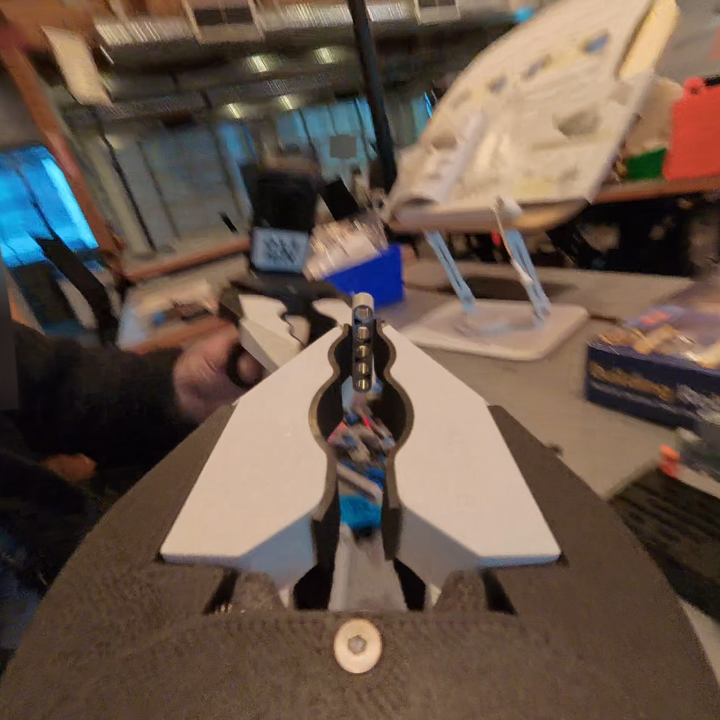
Prompt: Check which of the open instruction booklet near (533, 102) and the blue printed box near (716, 353) is farther from the camera.
Response: The open instruction booklet, it's more distant.

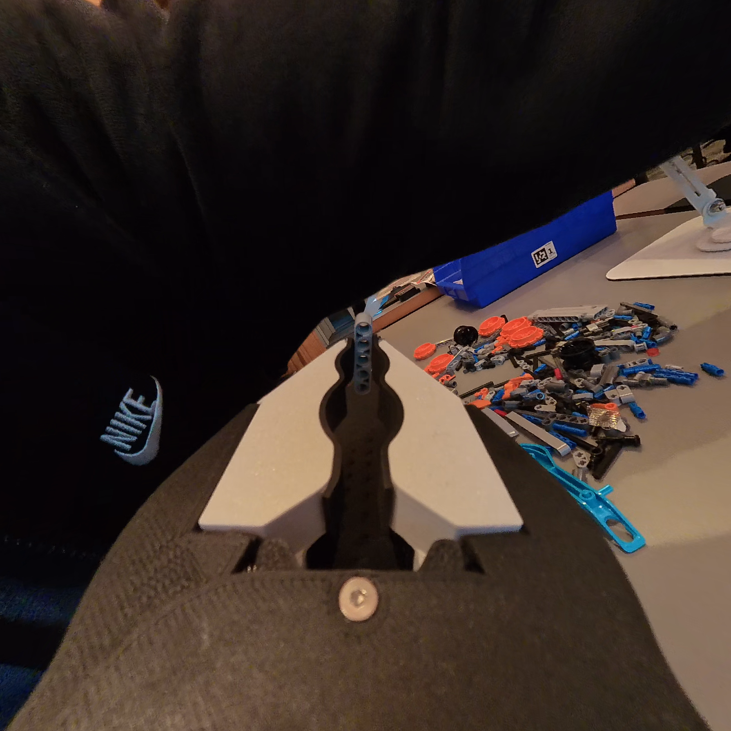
Prompt: Check which of the point at (456, 440) and the grey holed beam near (362, 355) is farther from the camera.
Response: The grey holed beam near (362, 355), it's more distant.

